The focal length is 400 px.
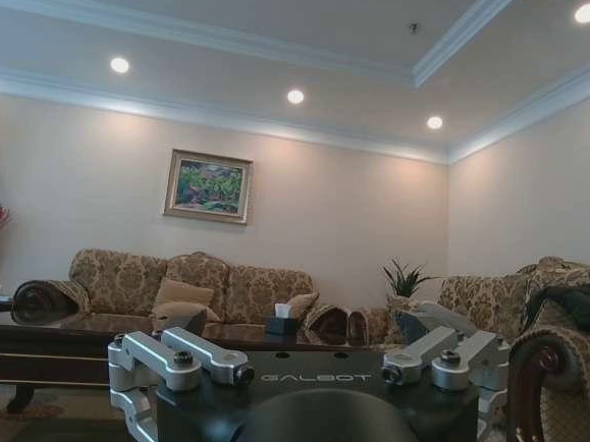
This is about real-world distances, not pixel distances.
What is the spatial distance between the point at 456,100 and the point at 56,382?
3.53m

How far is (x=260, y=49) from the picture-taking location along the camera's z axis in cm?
304.3

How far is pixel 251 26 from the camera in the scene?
2.91m

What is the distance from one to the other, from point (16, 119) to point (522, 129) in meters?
4.47

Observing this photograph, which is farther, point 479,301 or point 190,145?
point 190,145

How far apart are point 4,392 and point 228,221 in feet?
7.02

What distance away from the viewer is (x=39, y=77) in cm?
351.9

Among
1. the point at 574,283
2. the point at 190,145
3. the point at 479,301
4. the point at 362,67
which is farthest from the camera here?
the point at 190,145

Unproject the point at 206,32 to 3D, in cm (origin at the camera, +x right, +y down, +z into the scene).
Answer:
(-65.9, -140.6, 294.9)

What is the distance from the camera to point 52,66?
132.42 inches

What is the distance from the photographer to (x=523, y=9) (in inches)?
96.45

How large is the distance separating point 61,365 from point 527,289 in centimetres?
228.7

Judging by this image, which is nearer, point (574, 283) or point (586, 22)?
point (574, 283)

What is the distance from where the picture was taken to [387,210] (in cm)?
422.4

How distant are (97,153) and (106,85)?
0.64 meters

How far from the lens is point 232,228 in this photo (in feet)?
12.37

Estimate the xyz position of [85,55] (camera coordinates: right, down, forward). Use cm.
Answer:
(-170.5, -134.7, 318.0)

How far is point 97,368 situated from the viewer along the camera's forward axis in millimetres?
1443

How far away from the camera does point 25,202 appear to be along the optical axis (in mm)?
3354

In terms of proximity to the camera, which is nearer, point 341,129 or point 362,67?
point 362,67

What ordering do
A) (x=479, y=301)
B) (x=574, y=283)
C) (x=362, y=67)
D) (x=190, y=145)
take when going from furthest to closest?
1. (x=190, y=145)
2. (x=362, y=67)
3. (x=479, y=301)
4. (x=574, y=283)

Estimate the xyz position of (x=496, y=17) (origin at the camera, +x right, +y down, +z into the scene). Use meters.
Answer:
(1.262, -1.274, 2.530)

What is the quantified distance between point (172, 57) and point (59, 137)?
133.6 centimetres
